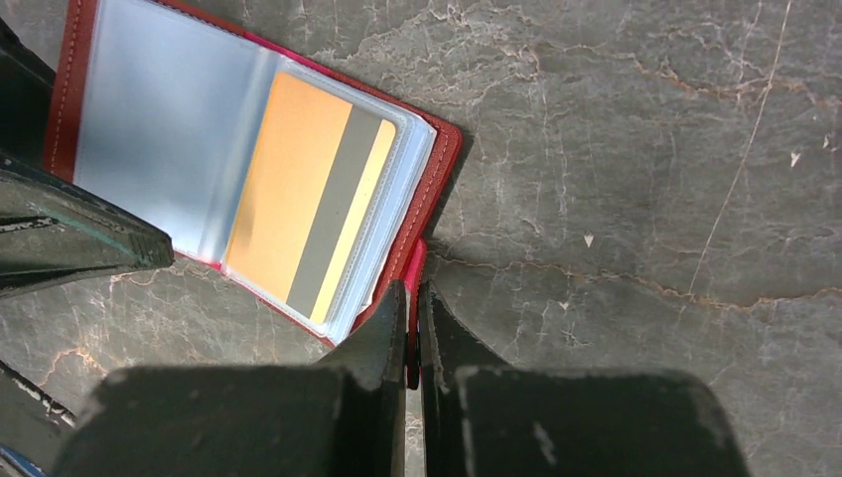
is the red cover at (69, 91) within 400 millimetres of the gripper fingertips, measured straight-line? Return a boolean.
True
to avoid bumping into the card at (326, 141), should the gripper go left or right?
Right
